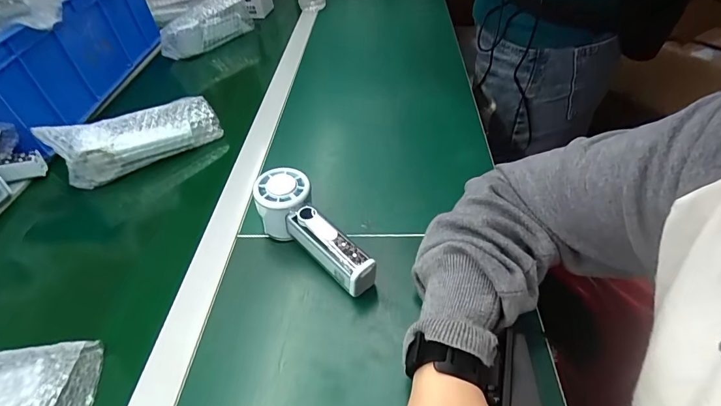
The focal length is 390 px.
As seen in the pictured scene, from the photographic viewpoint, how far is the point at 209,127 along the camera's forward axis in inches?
22.68

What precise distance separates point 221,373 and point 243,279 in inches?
3.50

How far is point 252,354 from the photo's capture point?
0.36m

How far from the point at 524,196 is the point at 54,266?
0.70 m

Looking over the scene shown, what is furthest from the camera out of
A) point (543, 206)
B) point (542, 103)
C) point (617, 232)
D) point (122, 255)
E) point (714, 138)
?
point (122, 255)

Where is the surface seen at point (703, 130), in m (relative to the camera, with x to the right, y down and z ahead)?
(0.193, -0.041, 0.224)

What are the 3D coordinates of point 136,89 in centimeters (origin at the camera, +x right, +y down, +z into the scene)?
(-47.9, -24.2, 83.2)

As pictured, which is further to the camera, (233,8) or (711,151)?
(233,8)

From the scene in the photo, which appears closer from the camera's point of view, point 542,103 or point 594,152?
point 594,152

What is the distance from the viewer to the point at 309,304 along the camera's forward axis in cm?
36.9

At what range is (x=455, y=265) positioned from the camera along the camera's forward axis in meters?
0.32

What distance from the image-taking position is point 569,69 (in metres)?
0.58

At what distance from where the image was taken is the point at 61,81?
61.2cm

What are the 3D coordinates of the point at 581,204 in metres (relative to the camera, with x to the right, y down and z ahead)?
(0.168, 0.001, 0.302)

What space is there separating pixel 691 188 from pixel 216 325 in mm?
374

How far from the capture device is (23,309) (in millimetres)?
550

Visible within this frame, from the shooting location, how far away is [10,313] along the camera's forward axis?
529 mm

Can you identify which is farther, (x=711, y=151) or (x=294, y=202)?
(x=294, y=202)

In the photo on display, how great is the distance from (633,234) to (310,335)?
0.26m

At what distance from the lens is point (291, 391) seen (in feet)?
1.02

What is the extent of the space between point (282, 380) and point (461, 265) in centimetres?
17.2

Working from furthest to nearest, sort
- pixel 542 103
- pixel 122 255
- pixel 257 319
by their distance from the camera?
pixel 122 255 > pixel 542 103 > pixel 257 319

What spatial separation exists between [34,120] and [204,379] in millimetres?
500
